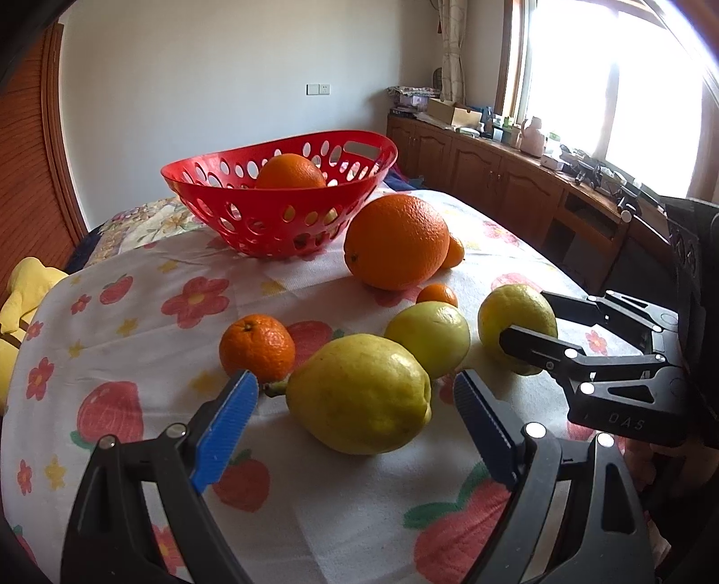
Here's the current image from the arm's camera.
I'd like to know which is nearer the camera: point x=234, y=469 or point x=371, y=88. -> point x=234, y=469
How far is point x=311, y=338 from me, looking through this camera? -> ~19.2 cm
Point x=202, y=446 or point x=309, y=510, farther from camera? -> point x=309, y=510
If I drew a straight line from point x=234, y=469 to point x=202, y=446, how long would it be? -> ~7.7 cm
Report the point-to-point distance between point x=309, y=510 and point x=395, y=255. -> ~17.0 cm
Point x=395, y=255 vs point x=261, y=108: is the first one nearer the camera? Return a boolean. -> true
